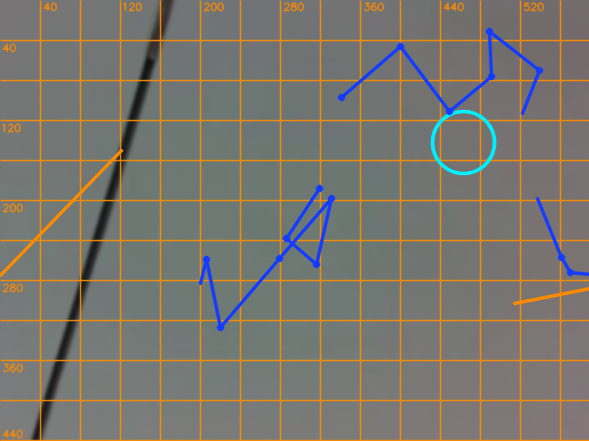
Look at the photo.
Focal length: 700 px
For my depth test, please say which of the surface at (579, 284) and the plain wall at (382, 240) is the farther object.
The surface at (579, 284)

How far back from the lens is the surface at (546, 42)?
Around 396 mm

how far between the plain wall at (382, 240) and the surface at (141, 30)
Around 151 mm

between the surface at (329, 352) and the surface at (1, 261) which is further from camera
The surface at (329, 352)

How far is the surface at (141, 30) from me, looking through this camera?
Around 307 mm

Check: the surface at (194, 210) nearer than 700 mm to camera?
Yes

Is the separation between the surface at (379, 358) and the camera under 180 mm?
No

